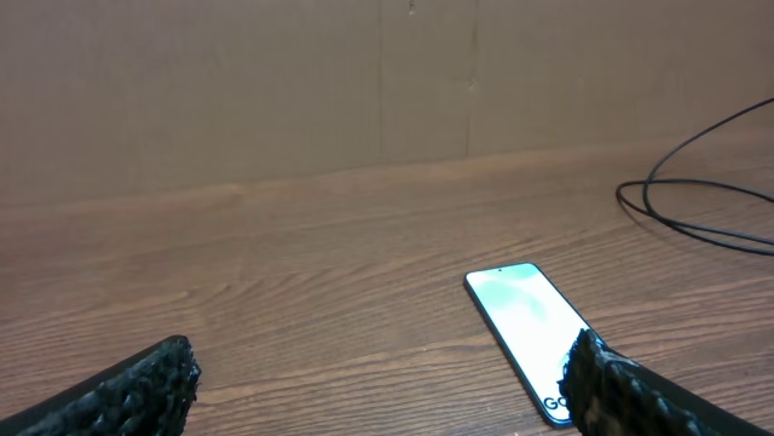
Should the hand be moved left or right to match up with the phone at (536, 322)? Right
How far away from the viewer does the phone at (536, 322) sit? 31.9cm
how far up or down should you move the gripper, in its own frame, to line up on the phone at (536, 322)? Down: 14.4cm
